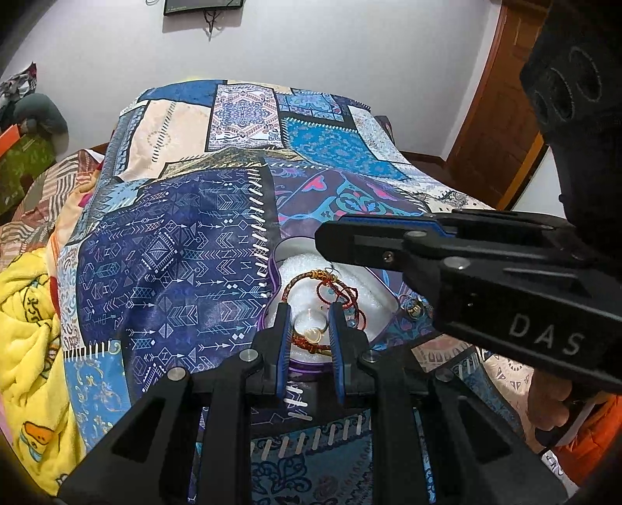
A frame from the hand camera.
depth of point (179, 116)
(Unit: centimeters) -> 42.6 cm
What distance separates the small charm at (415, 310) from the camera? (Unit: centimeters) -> 20.6 cm
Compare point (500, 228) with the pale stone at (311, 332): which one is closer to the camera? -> point (500, 228)
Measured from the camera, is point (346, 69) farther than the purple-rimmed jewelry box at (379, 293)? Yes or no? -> yes
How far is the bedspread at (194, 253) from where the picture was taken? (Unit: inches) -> 7.3 in
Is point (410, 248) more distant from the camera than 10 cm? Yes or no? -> no
